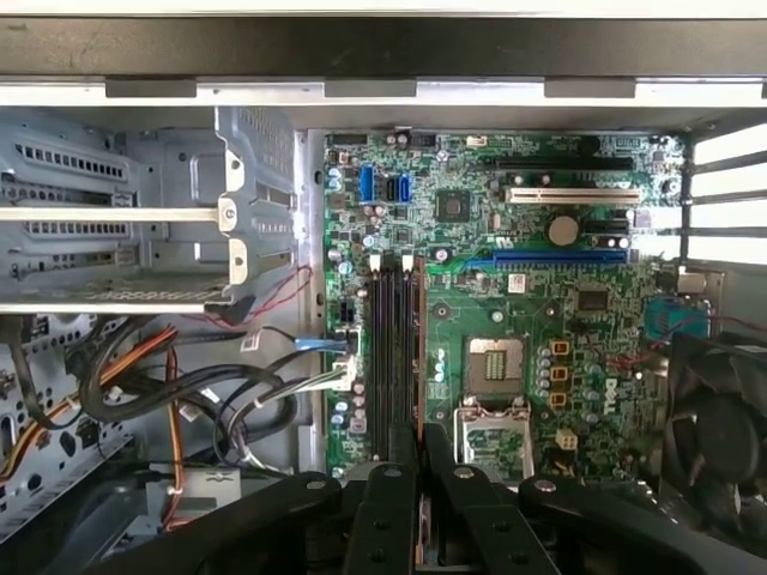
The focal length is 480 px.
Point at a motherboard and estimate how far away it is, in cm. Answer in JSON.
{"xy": [491, 278], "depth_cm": 32.5}
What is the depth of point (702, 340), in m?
0.25
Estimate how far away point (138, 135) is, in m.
0.33
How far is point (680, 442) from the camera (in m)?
0.28
